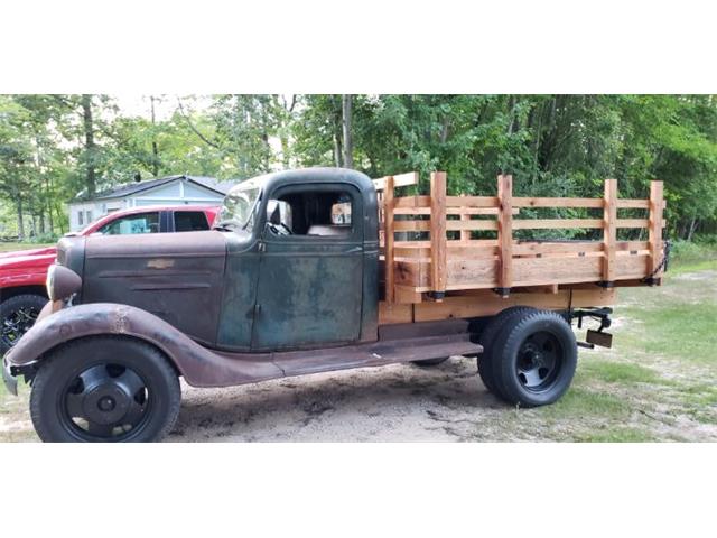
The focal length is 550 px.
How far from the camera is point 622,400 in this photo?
4734 millimetres

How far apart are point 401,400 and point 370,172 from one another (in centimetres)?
754

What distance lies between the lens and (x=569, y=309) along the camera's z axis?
5148 millimetres

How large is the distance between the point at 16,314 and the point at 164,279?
3.17 meters

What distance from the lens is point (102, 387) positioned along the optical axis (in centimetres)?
346

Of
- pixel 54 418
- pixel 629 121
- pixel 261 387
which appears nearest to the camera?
pixel 54 418

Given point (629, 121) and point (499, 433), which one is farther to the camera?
point (629, 121)

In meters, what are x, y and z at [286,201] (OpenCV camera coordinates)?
(-0.58, -0.54, 4.39)

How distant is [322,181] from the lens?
4.26 m

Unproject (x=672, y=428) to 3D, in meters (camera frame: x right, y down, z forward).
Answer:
(2.38, 1.21, 4.14)

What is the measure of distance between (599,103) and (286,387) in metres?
13.0

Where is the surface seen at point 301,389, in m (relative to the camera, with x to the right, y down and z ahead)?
(-0.52, 1.10, 5.01)

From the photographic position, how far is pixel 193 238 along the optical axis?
4141 mm

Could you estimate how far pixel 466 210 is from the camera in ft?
16.9

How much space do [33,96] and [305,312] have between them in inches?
431

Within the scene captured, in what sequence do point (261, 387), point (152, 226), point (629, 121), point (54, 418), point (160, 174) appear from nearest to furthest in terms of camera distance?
1. point (54, 418)
2. point (261, 387)
3. point (152, 226)
4. point (629, 121)
5. point (160, 174)

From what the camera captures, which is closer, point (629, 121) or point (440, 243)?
point (440, 243)

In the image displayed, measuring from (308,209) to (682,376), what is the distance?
415 cm

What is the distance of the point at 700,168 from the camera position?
19.0m

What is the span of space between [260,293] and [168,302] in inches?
26.2

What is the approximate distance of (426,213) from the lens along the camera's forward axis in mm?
4184

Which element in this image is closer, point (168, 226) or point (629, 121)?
point (168, 226)

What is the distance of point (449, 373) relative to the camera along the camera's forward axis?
18.6ft
